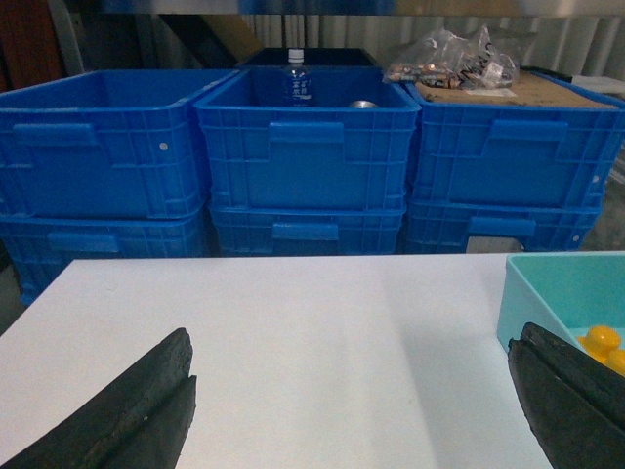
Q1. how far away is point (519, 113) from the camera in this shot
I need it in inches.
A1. About 22.5 in.

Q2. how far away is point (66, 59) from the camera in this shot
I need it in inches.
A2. About 34.1 in.

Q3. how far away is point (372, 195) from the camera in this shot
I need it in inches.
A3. About 23.9 in.

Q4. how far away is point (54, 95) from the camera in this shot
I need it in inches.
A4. About 26.6 in.

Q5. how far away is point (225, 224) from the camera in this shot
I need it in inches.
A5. About 24.8 in.

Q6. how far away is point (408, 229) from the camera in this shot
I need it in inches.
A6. About 26.8 in.

